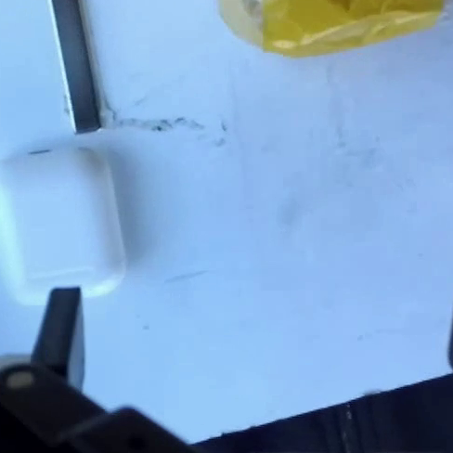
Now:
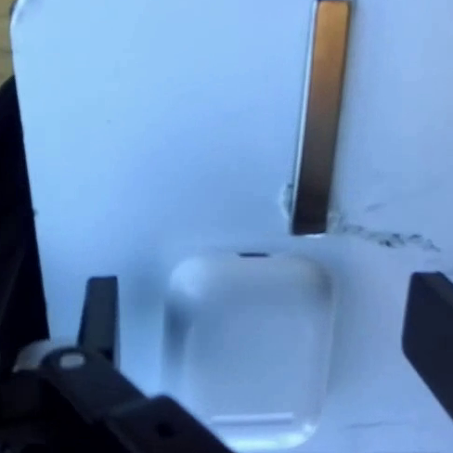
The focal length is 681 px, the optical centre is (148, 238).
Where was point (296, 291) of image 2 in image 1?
[74, 172]
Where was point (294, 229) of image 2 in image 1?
[77, 129]
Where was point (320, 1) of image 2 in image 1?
out of view
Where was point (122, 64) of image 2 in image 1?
out of view
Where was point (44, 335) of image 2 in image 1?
out of view
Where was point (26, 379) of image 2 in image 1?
on the gripper
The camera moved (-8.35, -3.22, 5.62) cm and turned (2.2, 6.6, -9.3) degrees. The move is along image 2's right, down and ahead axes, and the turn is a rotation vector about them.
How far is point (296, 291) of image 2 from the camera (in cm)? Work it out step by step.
Match in image 1: (74, 172)
Lens distortion: small
Corrected for the turn = (74, 172) rotated by (-2.2, -6.6, 9.3) degrees = (4, 180)
Parallax in x = 4 − 296 = -292 px
Pixels from centre = 4 − 148 = -144 px
Depth = (focal length × move right − pixels from centre × move ahead) ÷ parallax = (681 × (-8.35) − (-144) × 5.62) ÷ (-292) = (-5686.35 − (-809.28)) ÷ (-292) = -4877.07 ÷ (-292) = 16.7 cm
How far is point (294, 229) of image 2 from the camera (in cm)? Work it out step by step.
Match in image 1: (77, 129)
Lens distortion: small
Corrected for the turn = (77, 129) rotated by (-2.2, -6.6, 9.3) degrees = (14, 137)
Parallax in x = 14 − 294 = -280 px
Pixels from centre = 14 − 148 = -134 px
Depth = (focal length × move right − pixels from centre × move ahead) ÷ parallax = (681 × (-8.35) − (-134) × 5.62) ÷ (-280) = (-5686.35 − (-753.08)) ÷ (-280) = -4933.27 ÷ (-280) = 17.6 cm
